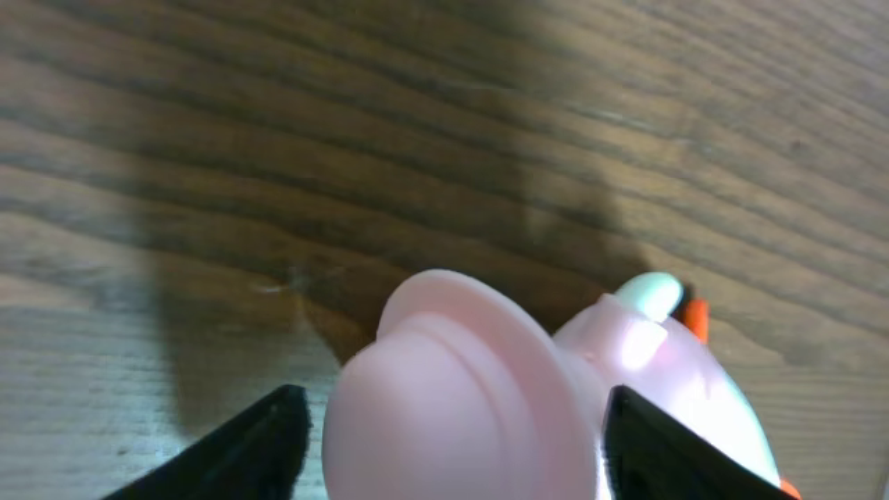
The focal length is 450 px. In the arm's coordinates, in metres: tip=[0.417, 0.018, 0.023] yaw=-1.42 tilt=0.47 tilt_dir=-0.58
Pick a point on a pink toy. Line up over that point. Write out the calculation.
Pink toy: pixel (467, 403)
Spot straight below the gripper: (442, 410)
Gap right in the image ≈ -0.003 m
Gap up in the image ≈ 0.012 m
Image right, in the arm's axes = (cos(yaw), sin(yaw)) = (cos(-1.42), sin(-1.42)) = (0.150, -0.989)
Image up, in the arm's axes = (-sin(yaw), cos(yaw)) = (0.989, 0.150)
Move = gap right × image right + gap up × image up = -0.003 × (0.150, -0.989) + 0.012 × (0.989, 0.150) = (0.011, 0.005) m
New position = tip + move = (0.417, 0.018) + (0.011, 0.005) = (0.428, 0.023) m
Length of the move = √(0.011² + 0.005²) = 0.012 m
Lined up already (within 0.02 m)? 0.012 < 0.02, so yes
